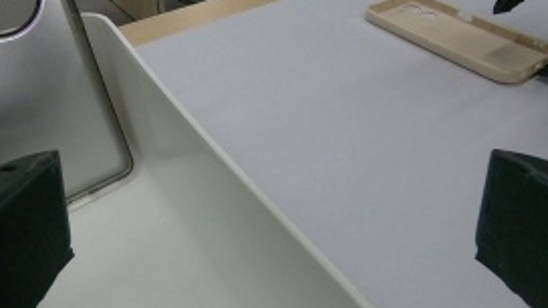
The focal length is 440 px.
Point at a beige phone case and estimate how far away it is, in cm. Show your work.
Position in the image: (462, 35)
Opposite edges: (369, 4), (540, 68)
Size in pixels = √((540 - 369)² + (68 - 4)²) = 183 px
Actual size ≈ 17.4 cm
Distance from the camera = focal length × actual size / size in pixels = 440 × 17.4 / 183 = 41.8 cm
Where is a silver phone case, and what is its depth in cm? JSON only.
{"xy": [11, 45], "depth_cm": 24.1}
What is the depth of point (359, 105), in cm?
34.6
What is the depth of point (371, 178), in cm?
28.4
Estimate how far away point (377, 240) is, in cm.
24.6
